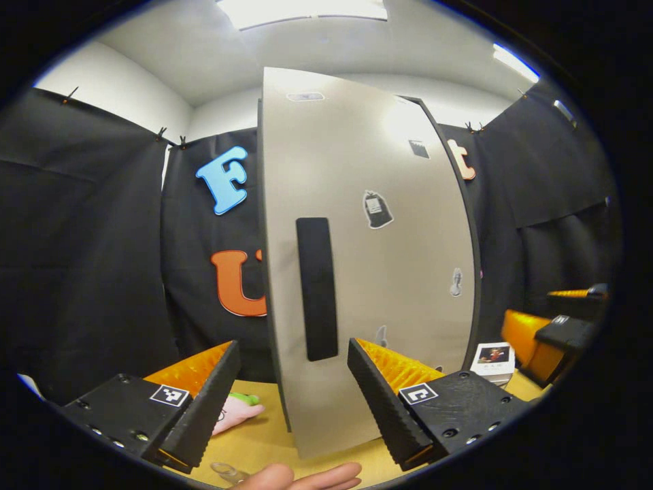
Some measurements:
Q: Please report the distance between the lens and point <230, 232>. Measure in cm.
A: Depth: 79.3 cm.
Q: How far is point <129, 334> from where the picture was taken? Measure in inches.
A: About 19.3 in from the camera.
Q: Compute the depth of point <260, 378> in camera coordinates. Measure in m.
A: Estimated at 0.684 m.
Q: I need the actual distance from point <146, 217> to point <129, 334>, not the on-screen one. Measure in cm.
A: ~55.6 cm
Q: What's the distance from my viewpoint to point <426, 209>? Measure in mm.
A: About 281 mm from the camera.
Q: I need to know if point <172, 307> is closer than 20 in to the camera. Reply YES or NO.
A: NO
